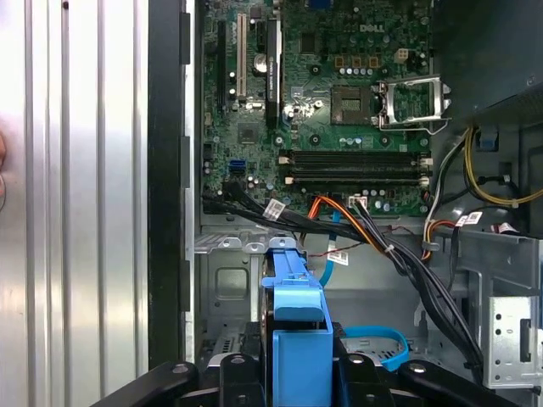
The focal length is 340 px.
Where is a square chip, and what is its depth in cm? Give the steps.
Position in the image: (351, 101)
Endpoints: (331, 104), (369, 106)
Size in pixels = √((369 − 331)² + (106 − 104)²) = 38 px
Real size ≈ 4.1 cm
Depth = focal length × real size ÷ size in pixels = 340 × 4.1 ÷ 38 = 36.7 cm
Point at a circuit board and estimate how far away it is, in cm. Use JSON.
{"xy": [310, 116], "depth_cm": 35.9}
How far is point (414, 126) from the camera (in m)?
0.352
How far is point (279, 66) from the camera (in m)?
0.291
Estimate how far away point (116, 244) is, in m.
0.373
